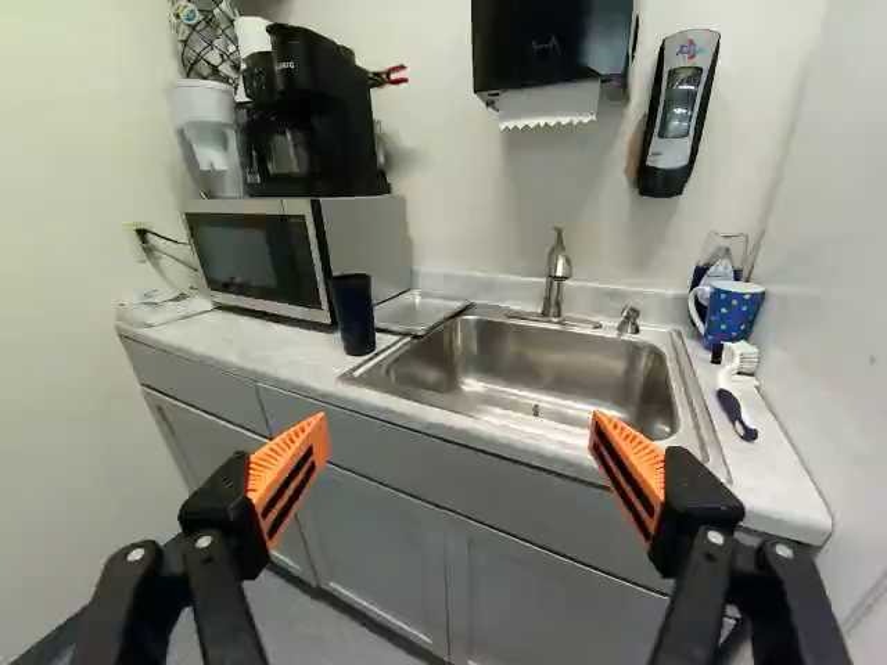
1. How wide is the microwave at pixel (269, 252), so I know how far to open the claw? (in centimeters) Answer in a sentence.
For the microwave at pixel (269, 252), the width is 27.6 cm.
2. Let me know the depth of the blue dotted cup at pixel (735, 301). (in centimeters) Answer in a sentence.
Measured from the camera, the blue dotted cup at pixel (735, 301) is 60.8 cm away.
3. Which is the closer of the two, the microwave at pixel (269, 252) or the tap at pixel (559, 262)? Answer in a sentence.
Checking the microwave at pixel (269, 252) against the tap at pixel (559, 262), the one with less depth is the tap.
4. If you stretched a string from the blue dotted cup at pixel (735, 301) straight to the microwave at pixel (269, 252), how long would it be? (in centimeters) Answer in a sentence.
distance from the blue dotted cup at pixel (735, 301) to the microwave at pixel (269, 252) is roughly 98.9 cm
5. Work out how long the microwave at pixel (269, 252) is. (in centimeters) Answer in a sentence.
The longest visible dimension of the microwave at pixel (269, 252) is 58.1 cm.
